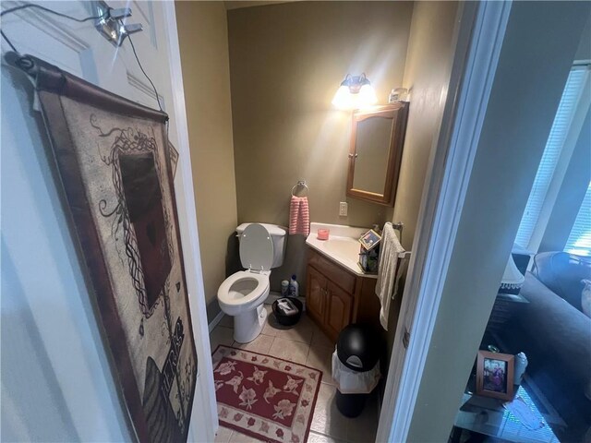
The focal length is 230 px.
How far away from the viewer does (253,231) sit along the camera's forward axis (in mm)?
2078

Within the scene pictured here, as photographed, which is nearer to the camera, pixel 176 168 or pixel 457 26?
pixel 457 26

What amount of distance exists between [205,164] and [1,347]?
5.24 ft

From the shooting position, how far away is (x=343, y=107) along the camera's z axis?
1782mm

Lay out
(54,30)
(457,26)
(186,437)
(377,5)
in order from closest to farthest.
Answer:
(54,30) < (457,26) < (186,437) < (377,5)

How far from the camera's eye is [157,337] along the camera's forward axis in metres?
0.56

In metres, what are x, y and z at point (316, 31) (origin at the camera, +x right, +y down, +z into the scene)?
(0.16, -1.43, 1.72)

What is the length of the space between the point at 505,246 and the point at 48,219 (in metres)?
1.01

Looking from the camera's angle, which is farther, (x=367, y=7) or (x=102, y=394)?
(x=367, y=7)

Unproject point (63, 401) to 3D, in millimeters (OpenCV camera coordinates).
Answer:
(-369, 287, 364)

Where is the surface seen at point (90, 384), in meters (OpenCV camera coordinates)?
(-0.37, 0.29, 0.41)

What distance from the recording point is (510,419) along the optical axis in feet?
3.26

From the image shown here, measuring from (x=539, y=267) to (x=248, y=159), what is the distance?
7.51ft

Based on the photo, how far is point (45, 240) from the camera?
0.34m

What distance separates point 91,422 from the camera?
417 mm

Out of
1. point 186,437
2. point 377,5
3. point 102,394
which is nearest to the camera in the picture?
point 102,394

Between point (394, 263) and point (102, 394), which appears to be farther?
point (394, 263)

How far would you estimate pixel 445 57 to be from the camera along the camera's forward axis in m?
0.78

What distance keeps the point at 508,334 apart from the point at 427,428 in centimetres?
80

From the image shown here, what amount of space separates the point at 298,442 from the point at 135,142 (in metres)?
1.62

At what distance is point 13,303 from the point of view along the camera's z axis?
0.30 metres

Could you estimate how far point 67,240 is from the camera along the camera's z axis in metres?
0.36

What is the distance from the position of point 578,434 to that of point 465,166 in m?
1.27
